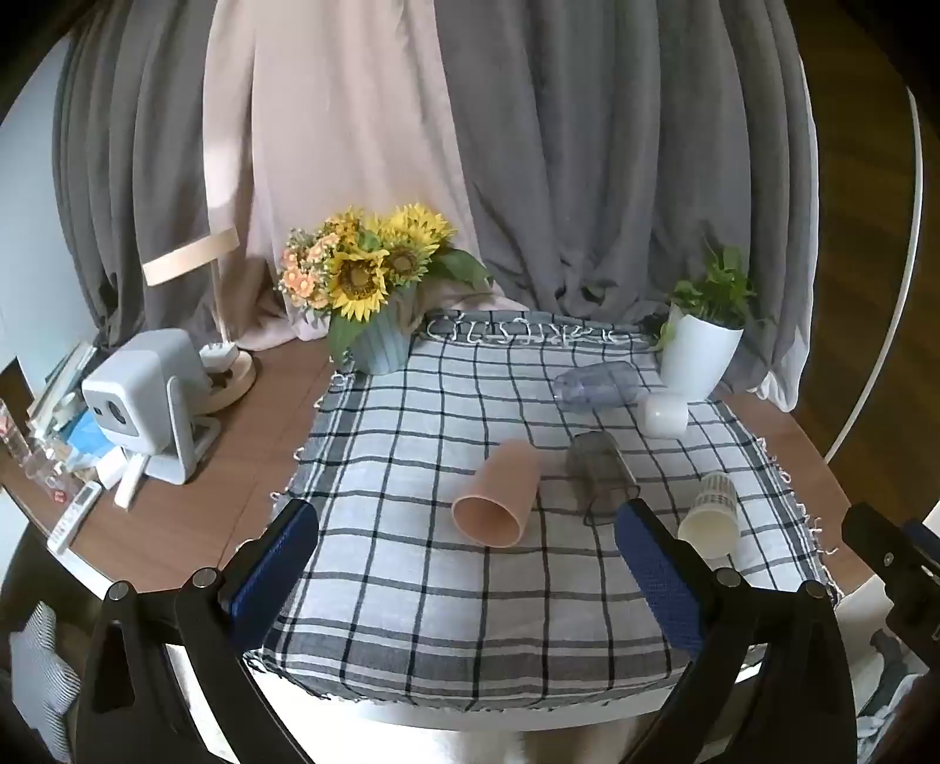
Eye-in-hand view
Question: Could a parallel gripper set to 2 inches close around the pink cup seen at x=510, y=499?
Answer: No

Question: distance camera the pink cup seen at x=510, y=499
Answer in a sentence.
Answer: The camera sees the pink cup seen at x=510, y=499 at a depth of 12.9 inches.

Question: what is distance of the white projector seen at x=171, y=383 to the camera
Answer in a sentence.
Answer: The depth of the white projector seen at x=171, y=383 is 13.7 inches.

